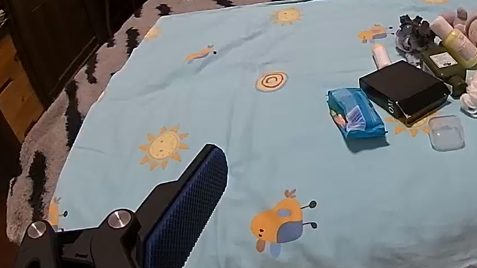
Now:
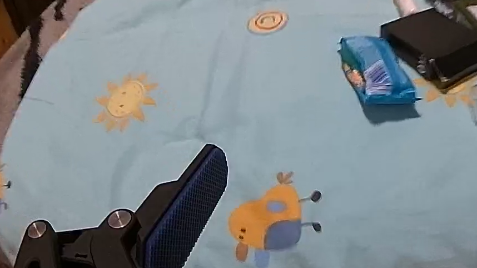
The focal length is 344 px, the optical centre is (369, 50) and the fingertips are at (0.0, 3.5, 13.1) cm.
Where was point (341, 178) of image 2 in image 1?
[331, 191]
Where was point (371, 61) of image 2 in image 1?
[350, 107]
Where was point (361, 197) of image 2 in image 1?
[345, 203]
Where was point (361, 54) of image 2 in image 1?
[343, 102]
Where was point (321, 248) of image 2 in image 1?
[317, 239]
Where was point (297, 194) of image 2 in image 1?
[299, 203]
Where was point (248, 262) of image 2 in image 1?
[265, 253]
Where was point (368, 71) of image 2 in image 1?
[348, 114]
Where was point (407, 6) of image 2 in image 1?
[382, 60]
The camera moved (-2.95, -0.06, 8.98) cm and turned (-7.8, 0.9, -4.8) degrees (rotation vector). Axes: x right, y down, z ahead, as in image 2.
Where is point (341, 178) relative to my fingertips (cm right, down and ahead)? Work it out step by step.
In image 1: (331, 191)
Lens distortion: too large to triangulate
Depth by eye: about 21.2 cm
Right of the camera: about -1.8 cm
Down from the camera: about 8.3 cm
From the fingertips = (right, down, depth) - fingertips = (-1.8, 8.3, 21.2) - (0.0, 3.5, 13.1) = (-1.8, 4.8, 8.1) cm
If I closed now, would that point be between the fingertips? no
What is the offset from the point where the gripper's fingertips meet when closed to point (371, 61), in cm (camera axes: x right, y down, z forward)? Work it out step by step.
In image 1: (350, 107)
Lens distortion: small
Corrected for the turn = (350, 107) rotated by (7.8, -0.9, 4.8) degrees = (342, 58)
Disparity in x = 342 - 371 = -29 px
Pixels from centre = 342 - 369 = -27 px
Depth = (focal length * move right - pixels from centre * move ahead) / disparity = (344 * (-2.95) - (-27) * 8.98) / (-29) = (-1014.8 - (-242.46)) / (-29) = -772.34 / (-29) = 26.6 cm
Right of the camera = (x - centre x) * depth / focal length = (371 - 369) * 26.6 / 344 = 0.2 cm
Down from the camera = (y - centre y) * depth / focal length = (61 - 50) * 26.6 / 344 = 0.9 cm
From the fingertips = (right, down, depth) - fingertips = (0.2, 0.9, 26.6) - (0.0, 3.5, 13.1) = (0.2, -2.6, 13.5) cm
If I closed now, would that point be between the fingertips? no
